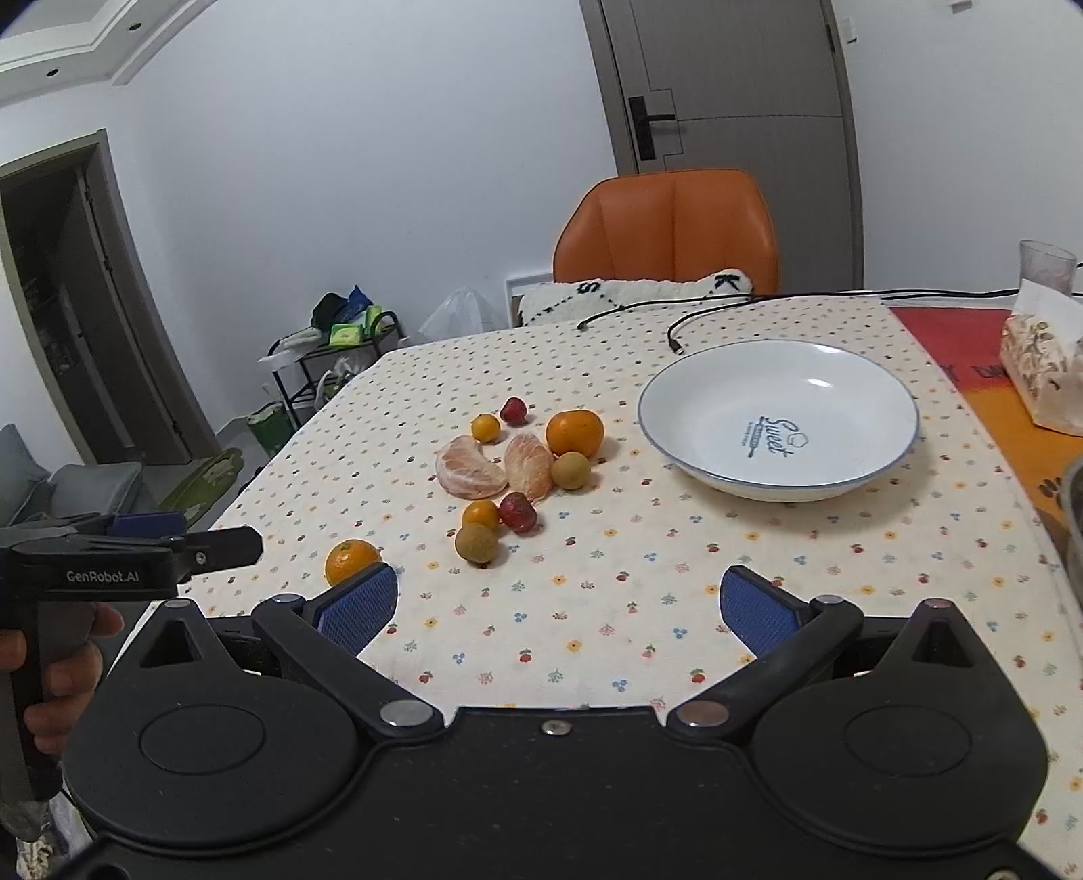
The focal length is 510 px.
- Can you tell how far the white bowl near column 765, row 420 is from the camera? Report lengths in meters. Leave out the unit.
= 0.373
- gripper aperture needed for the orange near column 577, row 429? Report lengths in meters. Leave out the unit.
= 0.030
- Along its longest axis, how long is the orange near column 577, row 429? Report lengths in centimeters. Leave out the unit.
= 4.3
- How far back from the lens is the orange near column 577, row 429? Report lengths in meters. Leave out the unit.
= 0.371
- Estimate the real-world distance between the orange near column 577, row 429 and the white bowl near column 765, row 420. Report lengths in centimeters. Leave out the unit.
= 14.9
